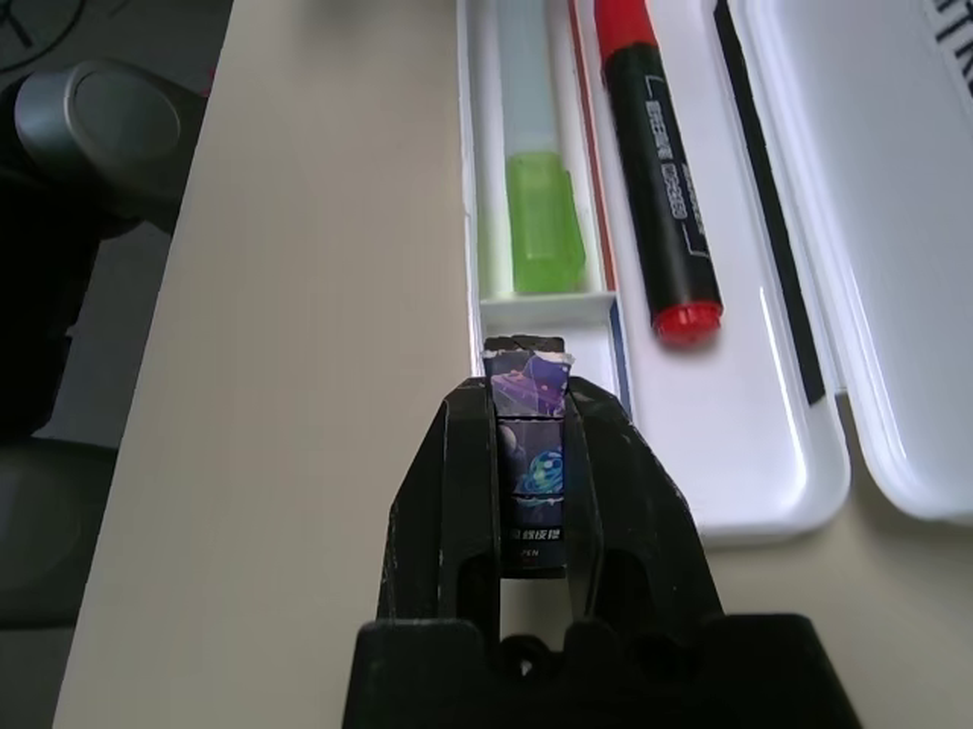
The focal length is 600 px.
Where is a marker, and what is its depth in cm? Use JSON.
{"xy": [671, 236], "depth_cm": 15.8}
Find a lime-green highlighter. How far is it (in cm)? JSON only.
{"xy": [545, 234], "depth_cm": 15.5}
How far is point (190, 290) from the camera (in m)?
0.175
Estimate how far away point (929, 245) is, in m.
0.127
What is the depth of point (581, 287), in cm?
16.2
